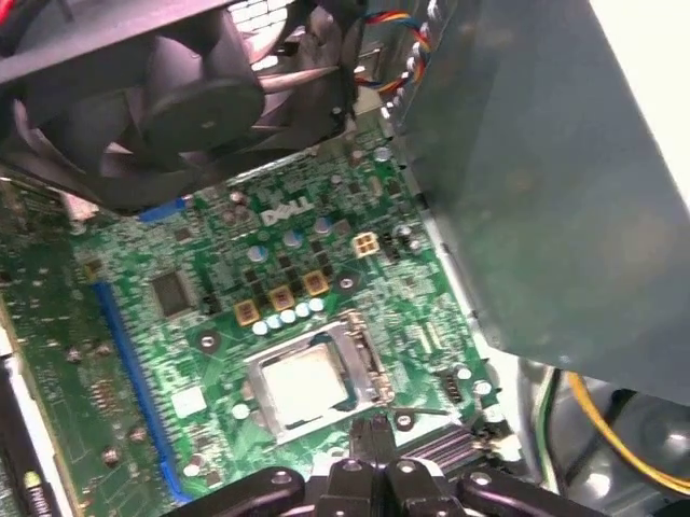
Tell me the distance from the camera to the cpu at (304, 380). Answer: roughly 209 millimetres
Between the board at (206, 322) and the point at (94, 121), how far is it? Answer: roughly 119 millimetres
Q: distance between the point at (579, 366) and the cpu at (304, 380)? Answer: roughly 121 millimetres
how far the point at (196, 479) from the point at (289, 441) Answer: roughly 49 millimetres
Would you say the point at (284, 167) is behind the point at (579, 366), depth-wise, from the camera's view? Return a boolean. Answer: true
Checking: how far is the point at (316, 350) from the point at (416, 161)? Answer: roughly 110 millimetres
Is the point at (316, 350) farther from the camera than the point at (94, 121), or is it the other way around? Answer: the point at (316, 350)
